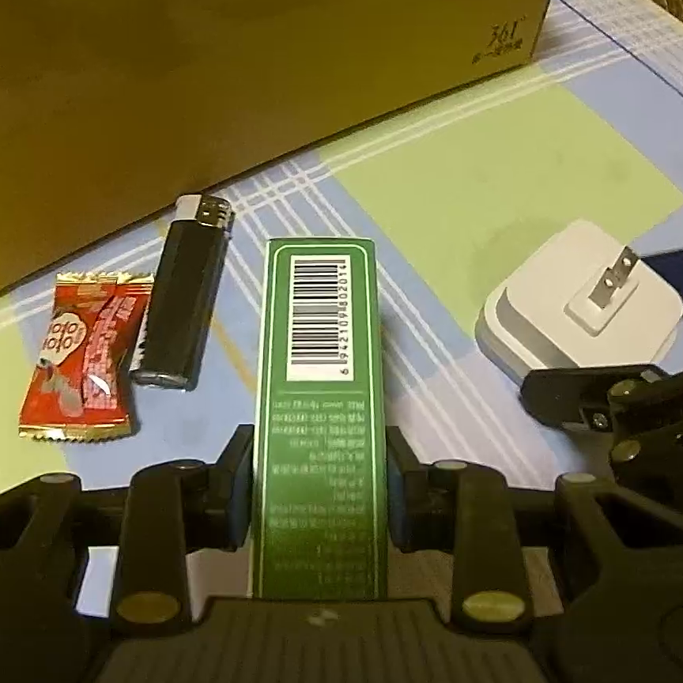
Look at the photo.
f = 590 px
Prompt: If the image were spun half a turn in its own plane, would the white plug adapter lie to the right or left of the black lighter?
Response: Left.

Prompt: If someone looked at this image through the back of the sheet, on which side of the white plug adapter would they see the red candy wrapper, left or right?
Response: Right.

